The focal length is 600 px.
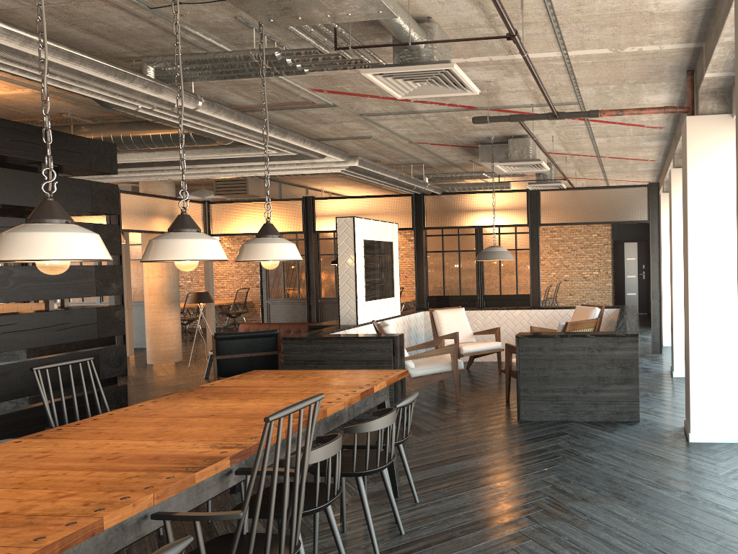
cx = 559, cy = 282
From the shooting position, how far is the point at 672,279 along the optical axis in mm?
7683

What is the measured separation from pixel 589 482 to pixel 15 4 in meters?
4.58

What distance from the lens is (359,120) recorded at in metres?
6.52

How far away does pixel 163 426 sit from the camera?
2790 mm

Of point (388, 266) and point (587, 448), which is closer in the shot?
point (587, 448)

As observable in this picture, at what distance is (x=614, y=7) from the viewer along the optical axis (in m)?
3.77

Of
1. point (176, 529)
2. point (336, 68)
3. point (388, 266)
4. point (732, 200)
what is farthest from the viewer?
point (388, 266)

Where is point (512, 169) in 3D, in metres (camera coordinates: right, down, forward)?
(-0.61, -1.46, 7.72)

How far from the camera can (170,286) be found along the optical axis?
391 inches

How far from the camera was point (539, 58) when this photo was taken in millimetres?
4681

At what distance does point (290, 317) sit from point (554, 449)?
854 cm

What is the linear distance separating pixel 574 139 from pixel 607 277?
23.1 ft

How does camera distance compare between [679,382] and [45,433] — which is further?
[679,382]

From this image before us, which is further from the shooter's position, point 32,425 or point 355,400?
point 32,425

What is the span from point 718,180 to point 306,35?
3.15m

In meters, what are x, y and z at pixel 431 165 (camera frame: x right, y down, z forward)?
(-2.04, -1.86, 9.52)

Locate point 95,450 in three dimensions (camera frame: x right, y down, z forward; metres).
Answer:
(-1.88, 0.68, 2.44)

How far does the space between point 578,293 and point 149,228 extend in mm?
8742

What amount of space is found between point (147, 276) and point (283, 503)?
9668 mm

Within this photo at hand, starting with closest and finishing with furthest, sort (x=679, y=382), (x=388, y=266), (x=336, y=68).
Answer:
(x=336, y=68)
(x=679, y=382)
(x=388, y=266)

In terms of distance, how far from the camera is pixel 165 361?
32.5 feet

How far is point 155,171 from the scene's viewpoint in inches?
287

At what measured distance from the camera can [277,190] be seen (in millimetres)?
10627
